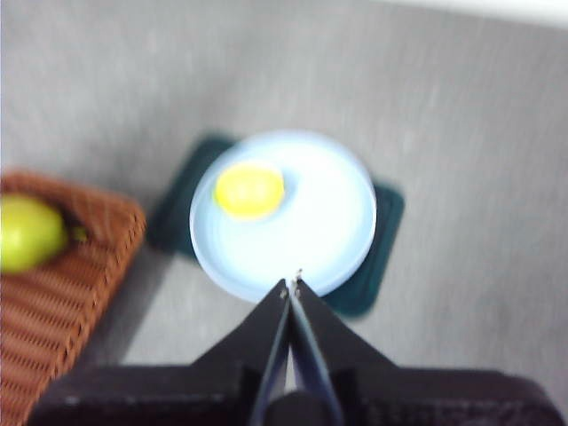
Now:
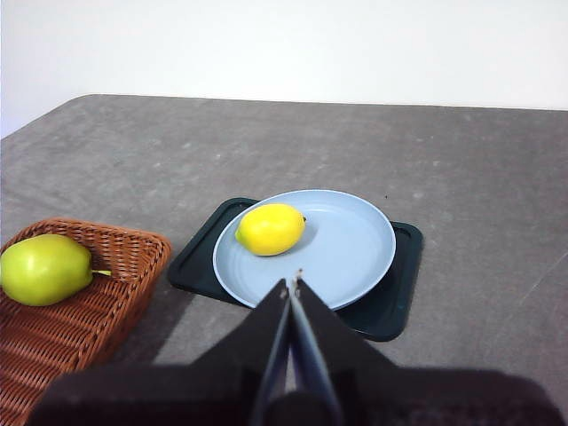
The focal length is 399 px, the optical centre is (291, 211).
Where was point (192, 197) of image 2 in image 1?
[164, 127]
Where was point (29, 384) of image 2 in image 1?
[26, 351]
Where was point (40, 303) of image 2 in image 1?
[20, 270]
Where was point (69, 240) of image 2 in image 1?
[38, 202]
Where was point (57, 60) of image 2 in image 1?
out of view
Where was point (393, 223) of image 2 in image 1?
[376, 182]
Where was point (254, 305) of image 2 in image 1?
[233, 285]
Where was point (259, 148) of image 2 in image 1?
[237, 58]
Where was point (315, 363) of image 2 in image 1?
on the gripper
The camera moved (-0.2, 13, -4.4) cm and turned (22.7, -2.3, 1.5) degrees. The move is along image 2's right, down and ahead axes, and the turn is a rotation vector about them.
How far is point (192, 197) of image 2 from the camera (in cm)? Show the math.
Match in image 1: (164, 127)
Lens distortion: small
With the camera's turn undone = (164, 127) rotated by (-22.7, 2.3, -1.5) degrees = (182, 290)
Parallax in y = 290 − 197 = 93 px
Pixels from centre = 290 − 211 = 79 px
Depth = (focal length × move down − pixels from centre × move ahead) ÷ parallax = (399 × 13 − 79 × (-4.4)) ÷ 93 = (5187 − (-347.6)) ÷ 93 = 5534.6 ÷ 93 = 59.5 cm
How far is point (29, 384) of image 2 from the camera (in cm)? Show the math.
Match in image 1: (26, 351)
Lens distortion: small
With the camera's turn undone = (26, 351) rotated by (-22.7, 2.3, -1.5) degrees = (-11, 572)
Parallax in y = 572 − 384 = 188 px
Pixels from centre = 572 − 211 = 361 px
Depth = (focal length × move down − pixels from centre × move ahead) ÷ parallax = (399 × 13 − 361 × (-4.4)) ÷ 188 = (5187 − (-1588.4)) ÷ 188 = 6775.4 ÷ 188 = 36.0 cm
